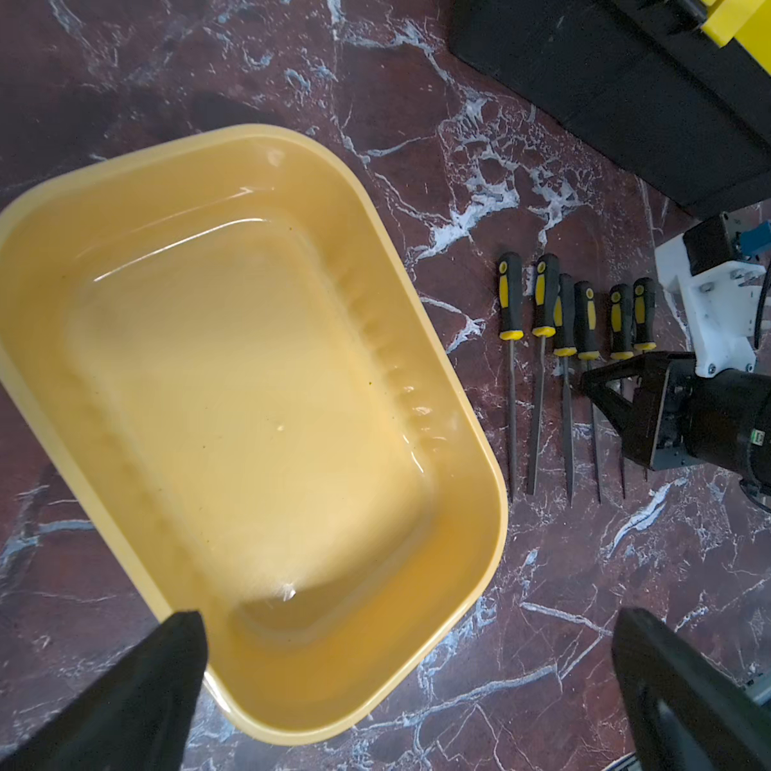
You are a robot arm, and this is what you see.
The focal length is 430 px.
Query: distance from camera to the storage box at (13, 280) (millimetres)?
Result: 165 millimetres
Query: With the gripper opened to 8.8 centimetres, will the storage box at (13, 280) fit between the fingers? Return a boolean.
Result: false
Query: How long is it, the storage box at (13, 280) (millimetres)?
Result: 245 millimetres
